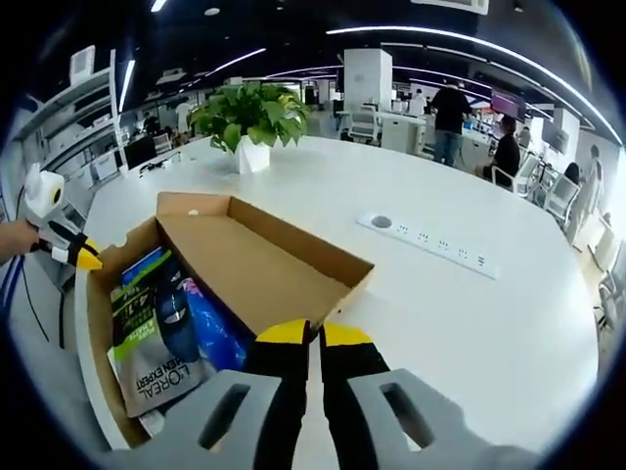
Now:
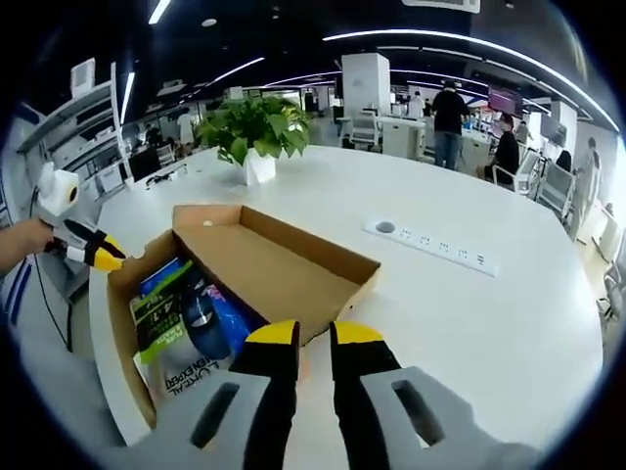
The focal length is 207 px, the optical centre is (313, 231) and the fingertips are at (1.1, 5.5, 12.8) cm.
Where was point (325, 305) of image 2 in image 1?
[312, 307]
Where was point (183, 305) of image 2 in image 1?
[158, 298]
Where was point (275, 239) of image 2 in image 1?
[263, 233]
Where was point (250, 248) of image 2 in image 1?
[236, 241]
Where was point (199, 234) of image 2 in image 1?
[182, 223]
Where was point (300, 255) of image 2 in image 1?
[289, 251]
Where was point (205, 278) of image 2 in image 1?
[183, 270]
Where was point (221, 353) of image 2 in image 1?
[192, 355]
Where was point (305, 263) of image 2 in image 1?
[293, 261]
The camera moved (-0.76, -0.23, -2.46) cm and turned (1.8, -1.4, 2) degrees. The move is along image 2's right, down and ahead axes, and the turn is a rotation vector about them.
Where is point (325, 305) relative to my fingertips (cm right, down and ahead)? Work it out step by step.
In image 1: (312, 307)
Lens distortion: small
Corrected for the turn = (312, 307) rotated by (-1.8, 1.4, -2) degrees = (320, 314)
Shift in y = 314 - 305 = 9 px, too small to triangulate
Depth ≈ 22.2 cm
Right of the camera ≈ 1.4 cm
Down from the camera ≈ 8.3 cm
Offset = (right, down, depth) - fingertips = (1.4, 8.3, 22.2) - (1.1, 5.5, 12.8) = (0.3, 2.8, 9.4) cm
Between the fingers? no
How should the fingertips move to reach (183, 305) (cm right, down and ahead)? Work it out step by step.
In image 1: (158, 298)
Lens distortion: too large to triangulate
Depth ≈ 18.0 cm
Right of the camera ≈ -14.0 cm
Down from the camera ≈ 7.9 cm
Offset = (right, down, depth) - fingertips = (-14.0, 7.9, 18.0) - (1.1, 5.5, 12.8) = (-15.1, 2.4, 5.2) cm
Between the fingers? no
